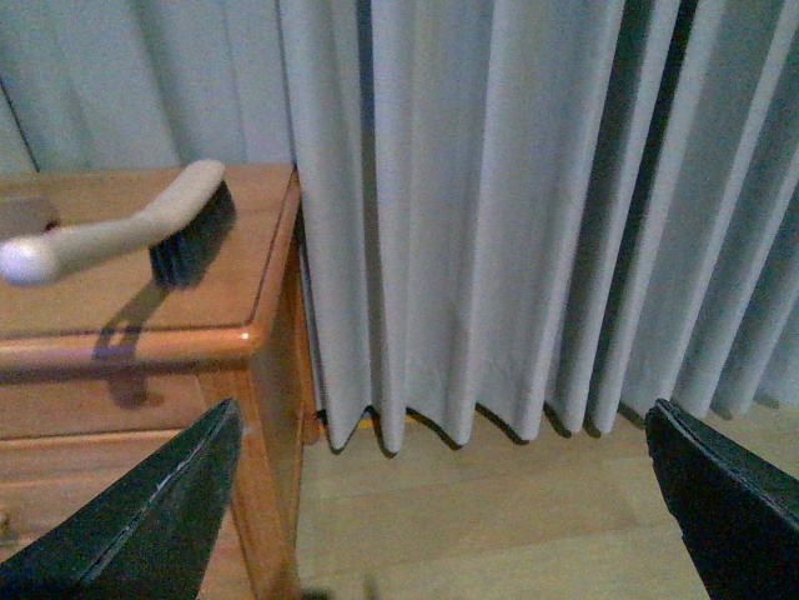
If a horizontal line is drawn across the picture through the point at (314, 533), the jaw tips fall above it.
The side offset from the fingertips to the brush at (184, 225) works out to 19.0 cm to the left.
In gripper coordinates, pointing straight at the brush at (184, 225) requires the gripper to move down.
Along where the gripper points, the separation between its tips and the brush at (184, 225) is 31.7 cm.
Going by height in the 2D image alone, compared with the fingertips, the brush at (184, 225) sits higher.
